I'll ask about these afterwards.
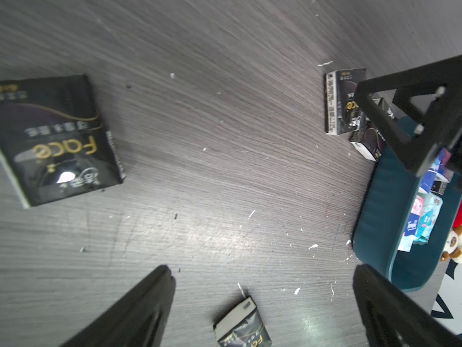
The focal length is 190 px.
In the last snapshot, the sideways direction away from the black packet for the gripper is right.
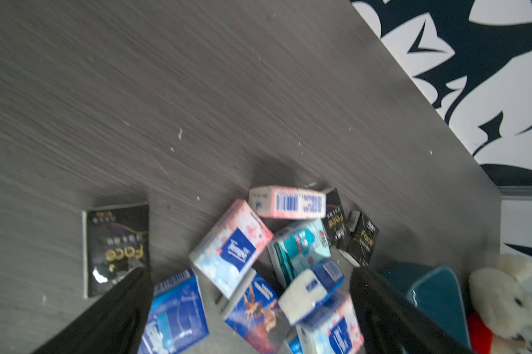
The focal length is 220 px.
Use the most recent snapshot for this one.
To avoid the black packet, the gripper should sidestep right.
